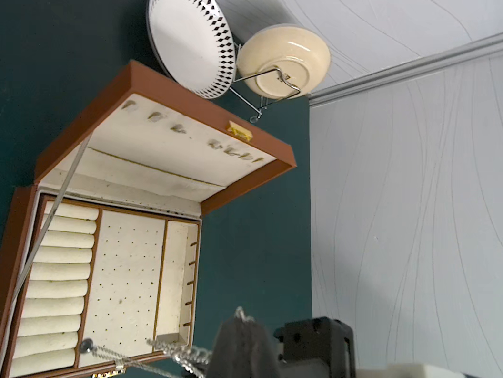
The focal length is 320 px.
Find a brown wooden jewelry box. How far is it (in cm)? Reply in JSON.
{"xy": [171, 157], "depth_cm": 36.0}
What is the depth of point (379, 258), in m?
0.77
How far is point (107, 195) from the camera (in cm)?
36.9
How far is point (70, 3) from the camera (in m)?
0.43
